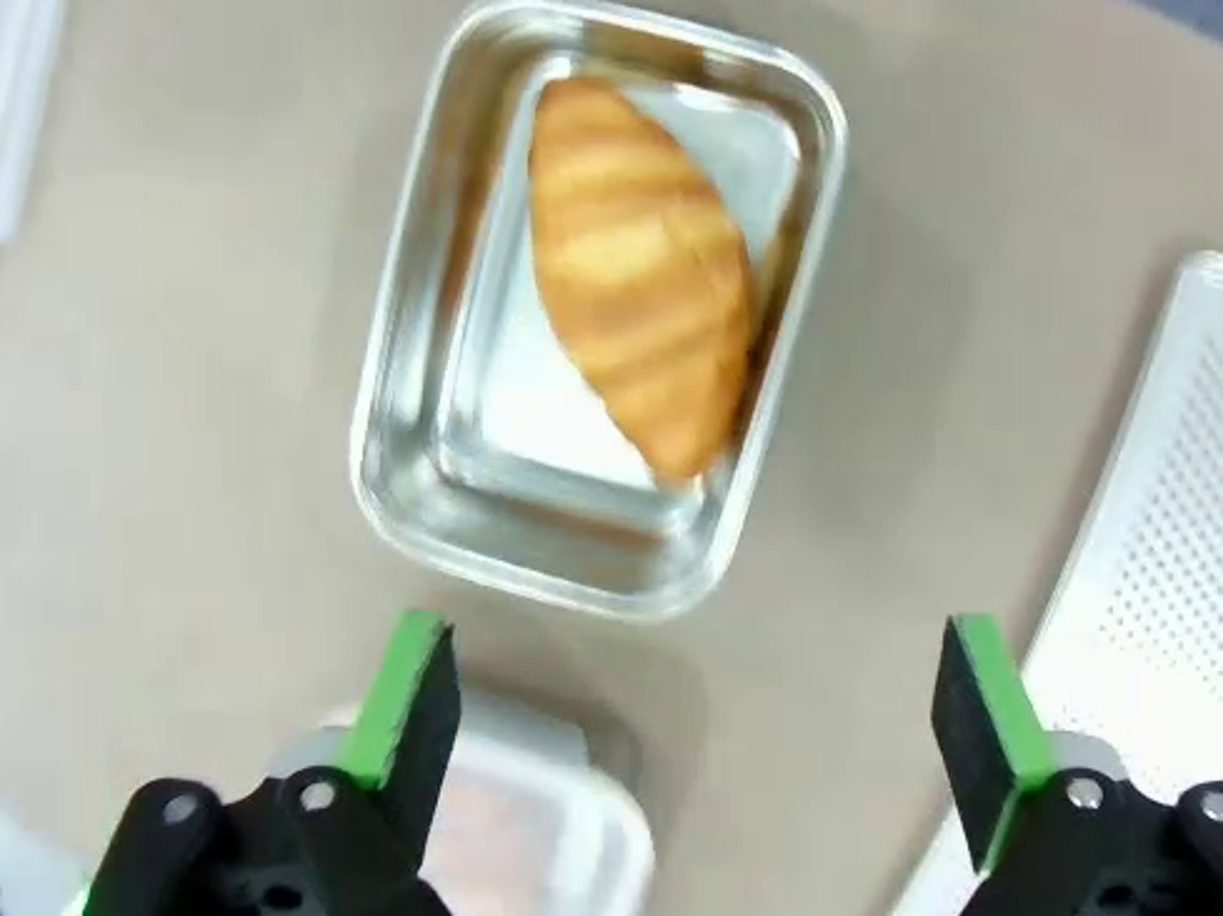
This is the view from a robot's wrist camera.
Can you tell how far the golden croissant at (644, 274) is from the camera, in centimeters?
About 27.2 cm.
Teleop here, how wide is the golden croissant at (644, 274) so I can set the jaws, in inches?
About 2.5 in.
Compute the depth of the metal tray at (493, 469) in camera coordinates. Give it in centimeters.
About 33.2 cm.
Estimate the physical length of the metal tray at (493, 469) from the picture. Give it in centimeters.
About 18.5 cm.
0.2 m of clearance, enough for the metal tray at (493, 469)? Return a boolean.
True
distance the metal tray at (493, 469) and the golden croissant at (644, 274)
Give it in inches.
About 4.2 in.
